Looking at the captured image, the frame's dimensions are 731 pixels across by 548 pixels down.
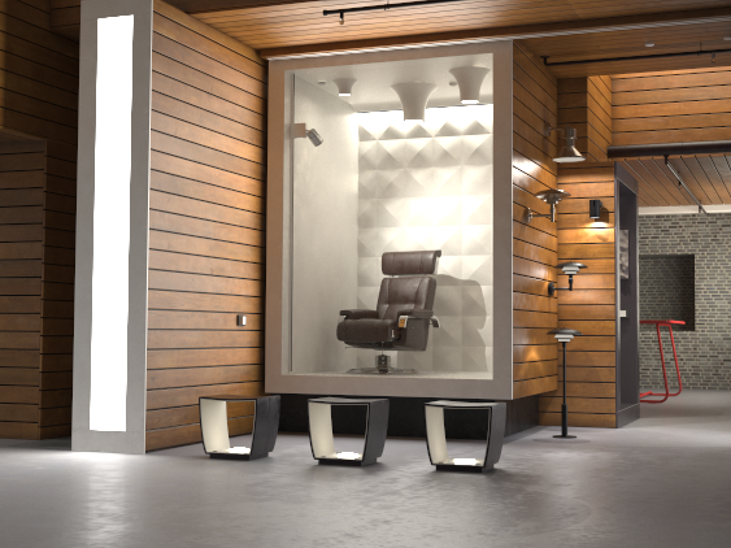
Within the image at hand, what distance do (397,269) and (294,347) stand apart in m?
1.36

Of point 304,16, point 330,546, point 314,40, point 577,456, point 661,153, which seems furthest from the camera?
point 661,153

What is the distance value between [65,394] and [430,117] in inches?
164

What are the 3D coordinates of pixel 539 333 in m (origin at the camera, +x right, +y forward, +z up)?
(1.42, 9.41, -0.48)

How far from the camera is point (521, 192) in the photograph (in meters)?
8.86

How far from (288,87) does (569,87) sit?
258 centimetres

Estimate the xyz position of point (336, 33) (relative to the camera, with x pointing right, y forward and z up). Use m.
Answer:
(-0.22, 8.67, 1.82)

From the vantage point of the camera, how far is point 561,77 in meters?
10.1

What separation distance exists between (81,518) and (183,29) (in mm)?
4218

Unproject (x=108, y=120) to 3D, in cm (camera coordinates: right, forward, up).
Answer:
(-175, 779, 105)

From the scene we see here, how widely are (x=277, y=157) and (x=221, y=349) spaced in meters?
1.69

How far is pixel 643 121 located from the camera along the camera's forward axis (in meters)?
11.3

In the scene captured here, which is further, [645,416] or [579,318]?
[645,416]

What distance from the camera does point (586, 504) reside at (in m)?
5.49

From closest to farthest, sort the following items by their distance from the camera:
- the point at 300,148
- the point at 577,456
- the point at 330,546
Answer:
the point at 330,546, the point at 577,456, the point at 300,148

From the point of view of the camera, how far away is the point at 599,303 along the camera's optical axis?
10.0 metres

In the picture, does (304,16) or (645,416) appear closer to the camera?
(304,16)

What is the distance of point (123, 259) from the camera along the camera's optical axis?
7686 millimetres

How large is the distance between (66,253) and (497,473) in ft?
12.9

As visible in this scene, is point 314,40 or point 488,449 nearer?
point 488,449

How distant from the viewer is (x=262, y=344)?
30.4 ft

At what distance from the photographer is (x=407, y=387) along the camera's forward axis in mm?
8772

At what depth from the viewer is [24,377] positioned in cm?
850
